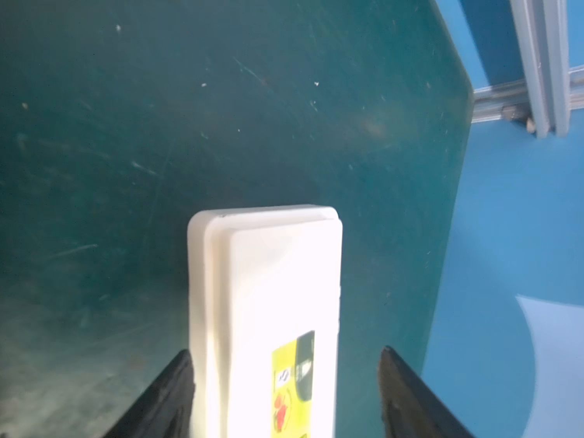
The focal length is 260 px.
(1) The label located at <293, 355>: nearer than 2cm to the end effector's fingertips?
Solution: No
